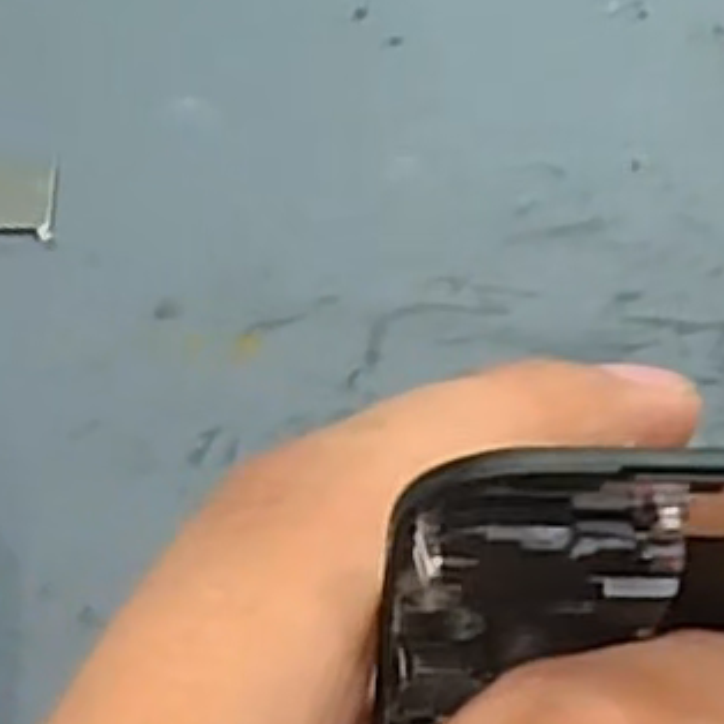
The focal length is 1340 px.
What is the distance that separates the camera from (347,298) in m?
0.19

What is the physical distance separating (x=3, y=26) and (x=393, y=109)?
63 mm

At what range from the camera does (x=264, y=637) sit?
3.86 inches

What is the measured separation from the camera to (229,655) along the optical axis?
0.10 metres

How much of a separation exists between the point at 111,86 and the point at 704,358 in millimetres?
97

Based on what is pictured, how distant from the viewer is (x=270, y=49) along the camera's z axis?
8.30 inches

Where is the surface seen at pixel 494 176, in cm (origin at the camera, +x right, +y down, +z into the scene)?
(1.9, -2.7, 19.9)

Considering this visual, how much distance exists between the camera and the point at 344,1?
217mm

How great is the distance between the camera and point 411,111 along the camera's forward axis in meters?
0.20

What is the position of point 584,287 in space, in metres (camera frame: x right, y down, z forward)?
(0.031, -0.010, 0.189)

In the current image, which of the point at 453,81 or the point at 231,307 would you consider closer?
the point at 231,307

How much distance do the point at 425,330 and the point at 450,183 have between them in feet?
0.08

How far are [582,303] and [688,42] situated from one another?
53 millimetres

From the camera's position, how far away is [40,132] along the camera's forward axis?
20.1 cm

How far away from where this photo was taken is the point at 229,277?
188mm

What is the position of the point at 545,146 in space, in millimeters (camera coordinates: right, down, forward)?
(27, -31, 203)

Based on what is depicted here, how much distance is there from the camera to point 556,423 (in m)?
0.12

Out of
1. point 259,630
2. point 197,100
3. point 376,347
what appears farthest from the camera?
point 197,100

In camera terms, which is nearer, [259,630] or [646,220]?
[259,630]

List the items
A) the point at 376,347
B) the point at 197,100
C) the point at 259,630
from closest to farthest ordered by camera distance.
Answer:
the point at 259,630 → the point at 376,347 → the point at 197,100

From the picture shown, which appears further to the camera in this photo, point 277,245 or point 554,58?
point 554,58

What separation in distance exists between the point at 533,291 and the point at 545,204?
0.051ft

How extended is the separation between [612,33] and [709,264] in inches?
1.75
